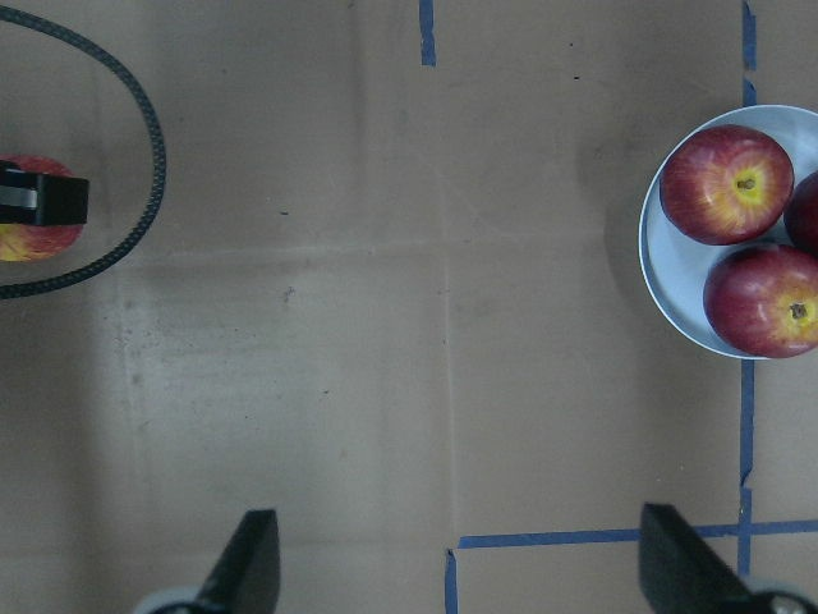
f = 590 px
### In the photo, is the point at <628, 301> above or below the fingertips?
above

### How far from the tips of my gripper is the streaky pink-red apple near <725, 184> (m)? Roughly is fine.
0.31 meters

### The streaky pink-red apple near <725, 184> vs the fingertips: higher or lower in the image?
higher

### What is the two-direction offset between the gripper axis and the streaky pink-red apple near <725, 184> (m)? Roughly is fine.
right by 0.18 meters and up by 0.11 meters

